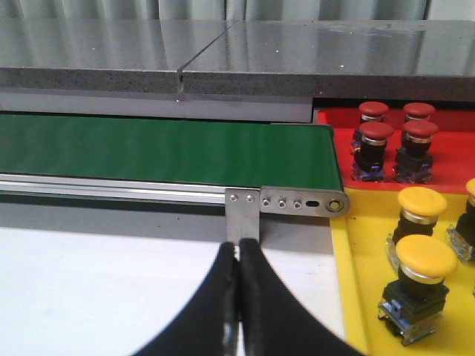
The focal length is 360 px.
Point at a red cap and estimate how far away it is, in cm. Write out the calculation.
Position in the image: (375, 130)
Endpoints: (361, 130), (392, 130)
Span in pixels = 392 − 361 = 31 px
True span ≈ 3.4 cm
Depth = focal length × true span ÷ span in pixels = 360 × 3.4 ÷ 31 = 39.5 cm
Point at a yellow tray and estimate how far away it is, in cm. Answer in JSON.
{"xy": [360, 233], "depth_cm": 38.2}
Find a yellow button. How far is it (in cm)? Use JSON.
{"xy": [426, 255], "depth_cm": 24.5}
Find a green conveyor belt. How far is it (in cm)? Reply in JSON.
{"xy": [130, 148], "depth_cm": 41.4}
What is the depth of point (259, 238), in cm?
36.6
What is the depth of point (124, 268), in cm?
35.1
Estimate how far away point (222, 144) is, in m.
0.418
